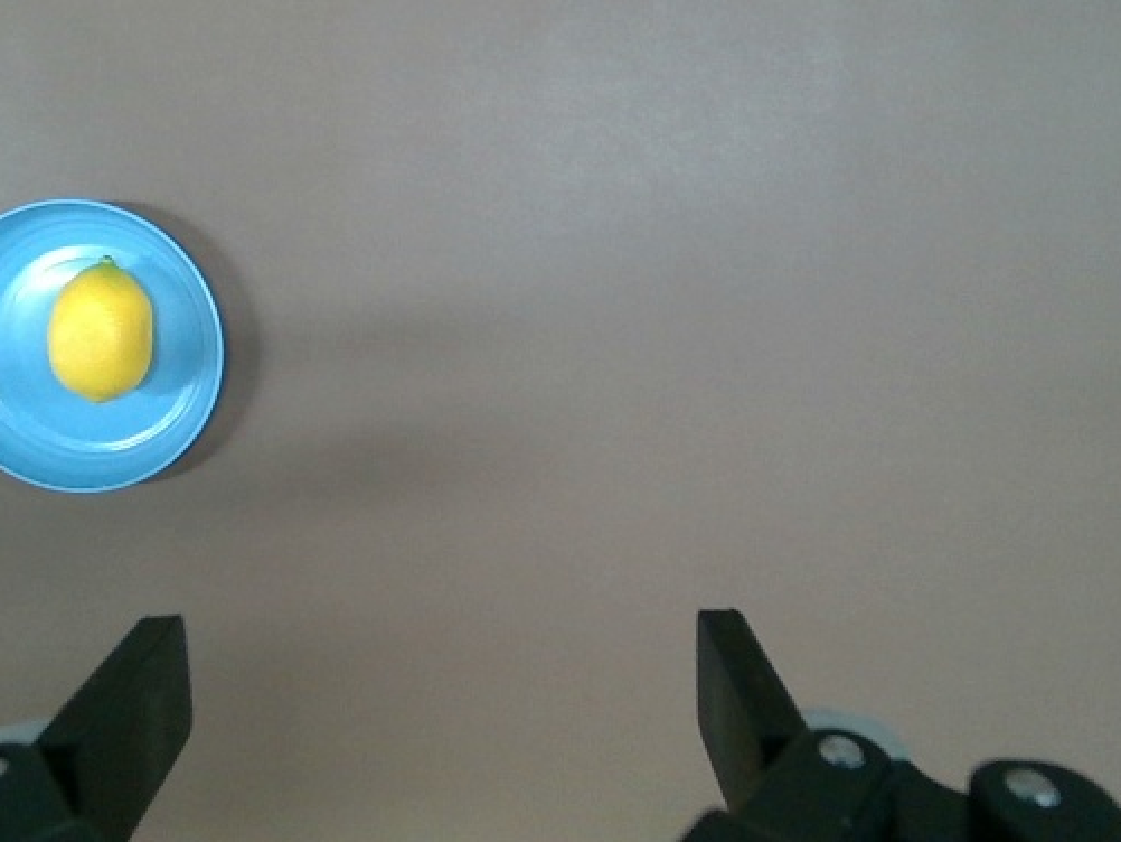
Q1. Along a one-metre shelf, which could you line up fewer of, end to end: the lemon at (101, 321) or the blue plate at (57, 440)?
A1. The blue plate

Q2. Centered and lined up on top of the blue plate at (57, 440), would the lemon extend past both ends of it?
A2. No

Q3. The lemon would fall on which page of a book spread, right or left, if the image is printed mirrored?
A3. Right

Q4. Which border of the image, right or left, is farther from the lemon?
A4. Right

